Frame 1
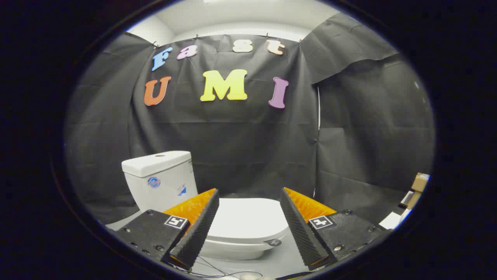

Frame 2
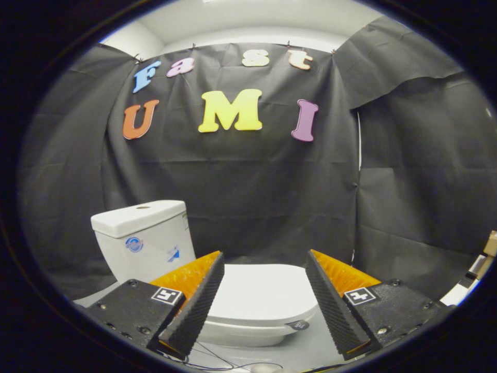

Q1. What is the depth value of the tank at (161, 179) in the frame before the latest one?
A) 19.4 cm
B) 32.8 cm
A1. B

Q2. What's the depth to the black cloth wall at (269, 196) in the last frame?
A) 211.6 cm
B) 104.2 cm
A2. B

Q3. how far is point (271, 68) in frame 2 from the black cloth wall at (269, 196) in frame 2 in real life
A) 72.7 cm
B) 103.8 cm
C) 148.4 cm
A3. B

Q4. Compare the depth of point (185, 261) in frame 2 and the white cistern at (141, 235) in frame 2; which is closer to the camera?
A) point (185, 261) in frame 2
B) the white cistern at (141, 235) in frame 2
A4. B

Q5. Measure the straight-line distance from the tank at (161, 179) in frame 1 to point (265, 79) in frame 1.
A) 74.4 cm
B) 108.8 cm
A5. B

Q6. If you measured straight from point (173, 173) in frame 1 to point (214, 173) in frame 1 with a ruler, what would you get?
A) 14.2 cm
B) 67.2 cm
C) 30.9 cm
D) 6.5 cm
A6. B

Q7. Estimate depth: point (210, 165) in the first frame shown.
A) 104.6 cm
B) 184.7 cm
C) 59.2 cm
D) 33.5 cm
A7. A

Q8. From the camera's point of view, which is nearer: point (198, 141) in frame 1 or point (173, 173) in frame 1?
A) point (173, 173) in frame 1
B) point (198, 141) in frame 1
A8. A

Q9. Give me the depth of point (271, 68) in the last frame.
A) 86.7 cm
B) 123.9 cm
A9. A

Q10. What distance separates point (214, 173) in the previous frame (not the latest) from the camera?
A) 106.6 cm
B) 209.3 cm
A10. A

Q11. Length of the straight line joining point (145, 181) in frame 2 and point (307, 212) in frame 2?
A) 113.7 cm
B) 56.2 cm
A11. A

